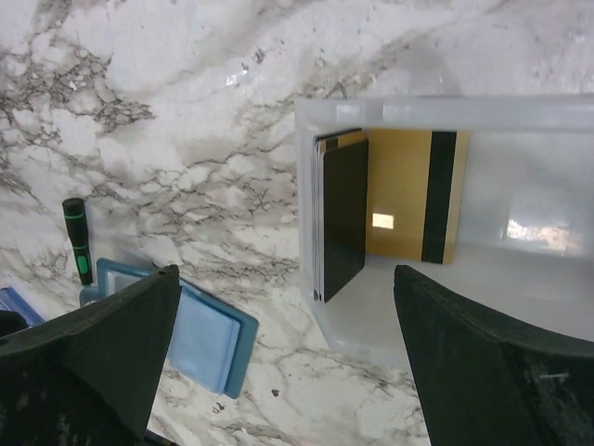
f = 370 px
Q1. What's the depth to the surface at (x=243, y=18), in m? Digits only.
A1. 0.227

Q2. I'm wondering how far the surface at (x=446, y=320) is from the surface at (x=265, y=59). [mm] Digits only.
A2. 197

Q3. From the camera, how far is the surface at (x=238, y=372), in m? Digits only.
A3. 0.331

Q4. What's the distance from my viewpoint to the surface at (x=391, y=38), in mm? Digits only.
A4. 197

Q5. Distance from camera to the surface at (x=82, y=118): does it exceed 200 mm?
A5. Yes.

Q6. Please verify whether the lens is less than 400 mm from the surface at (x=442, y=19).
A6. Yes.

